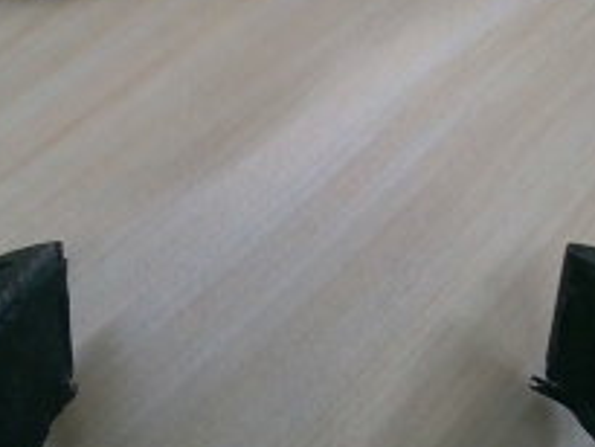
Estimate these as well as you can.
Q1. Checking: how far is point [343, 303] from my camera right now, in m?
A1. 0.115 metres.

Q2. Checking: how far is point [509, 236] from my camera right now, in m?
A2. 0.124 metres.

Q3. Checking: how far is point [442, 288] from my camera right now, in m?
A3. 0.118 metres.

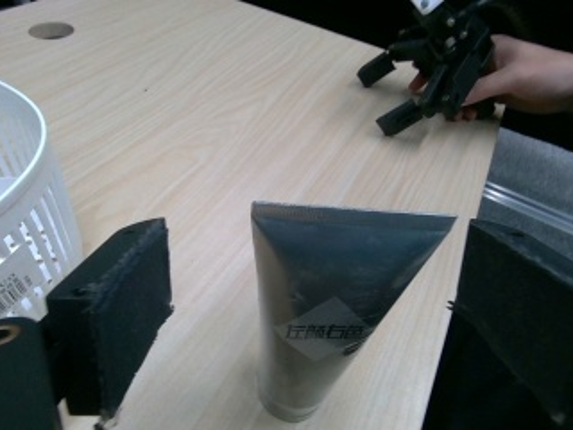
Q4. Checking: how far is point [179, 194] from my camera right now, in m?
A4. 0.308 metres.

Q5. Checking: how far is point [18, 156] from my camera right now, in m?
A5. 0.237 metres.

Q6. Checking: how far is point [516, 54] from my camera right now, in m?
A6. 0.378 metres.

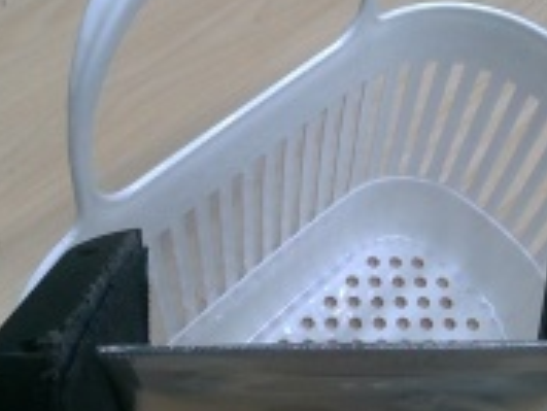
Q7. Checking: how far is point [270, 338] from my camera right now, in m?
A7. 0.232 metres.

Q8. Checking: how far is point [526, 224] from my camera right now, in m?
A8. 0.215 metres.

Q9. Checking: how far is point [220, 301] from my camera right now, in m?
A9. 0.209 metres.

